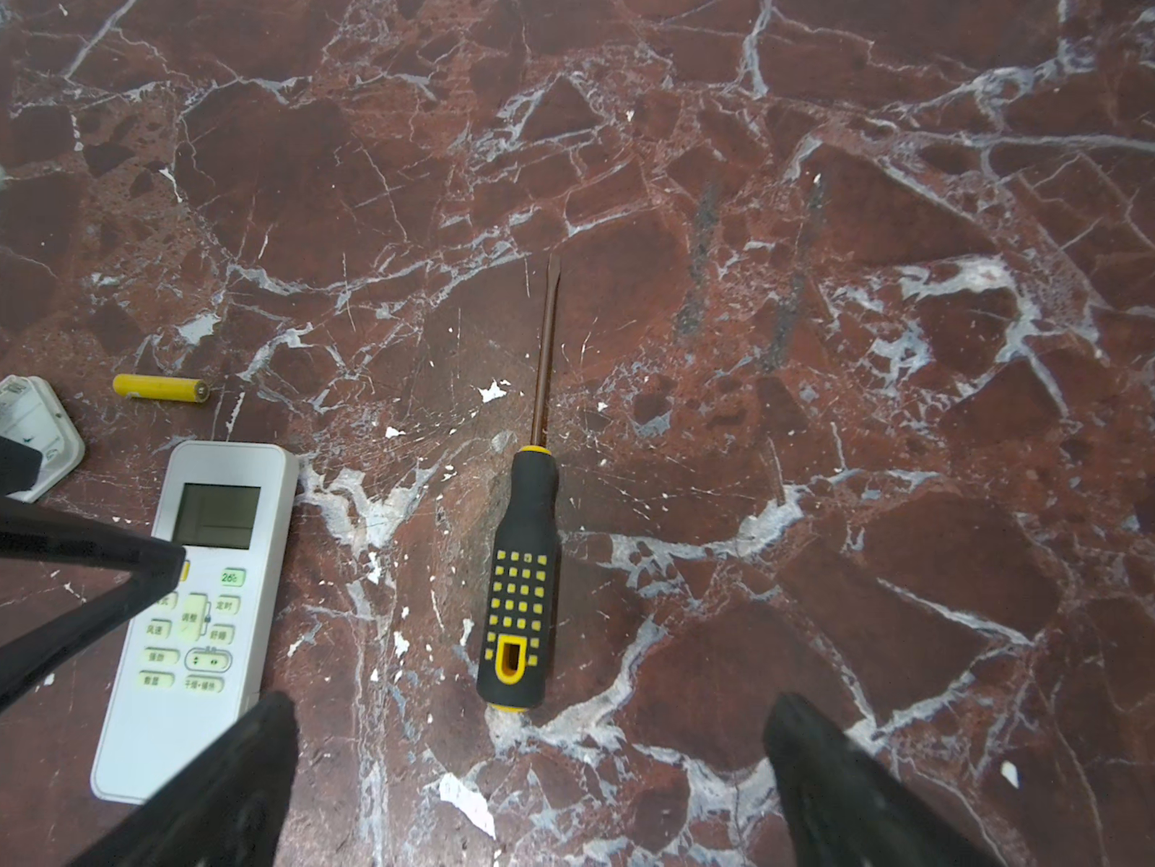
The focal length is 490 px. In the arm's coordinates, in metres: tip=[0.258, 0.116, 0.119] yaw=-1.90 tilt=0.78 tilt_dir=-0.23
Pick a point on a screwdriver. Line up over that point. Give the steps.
Screwdriver: at (522, 573)
Where the gripper would land: (543, 662)
Gap right in the image ≈ -0.008 m
Gap up in the image ≈ 0.029 m
Image right, in the arm's axes = (cos(yaw), sin(yaw)) = (cos(-1.90), sin(-1.90)) = (-0.323, -0.946)
Image up, in the arm's axes = (-sin(yaw), cos(yaw)) = (0.946, -0.323)
Move = gap right · image right + gap up · image up = -0.008 · (-0.323, -0.946) + 0.029 · (0.946, -0.323) = (0.030, -0.002) m
Target = tip + move = (0.258, 0.116) + (0.030, -0.002) = (0.288, 0.114) m
Length of the move = √(0.030² + (-0.002)²) = 0.030 m
Already lined up (within 0.02 m)? 0.030 ≥ 0.02, so no
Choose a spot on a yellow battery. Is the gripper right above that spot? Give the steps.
Yellow battery: at (132, 386)
Where the gripper would land: (543, 662)
Gap right in the image ≈ -0.197 m
Gap up in the image ≈ 0.113 m
Image right, in the arm's axes = (cos(yaw), sin(yaw)) = (cos(-1.90), sin(-1.90)) = (-0.323, -0.946)
Image up, in the arm's axes = (-sin(yaw), cos(yaw)) = (0.946, -0.323)
Move = gap right · image right + gap up · image up = -0.197 · (-0.323, -0.946) + 0.113 · (0.946, -0.323) = (0.171, 0.150) m
Target = tip + move = (0.258, 0.116) + (0.171, 0.150) = (0.429, 0.266) m
Length of the move = √(0.171² + 0.150²) = 0.227 m
Lined up (within 0.02 m)? 0.227 ≥ 0.02, so no
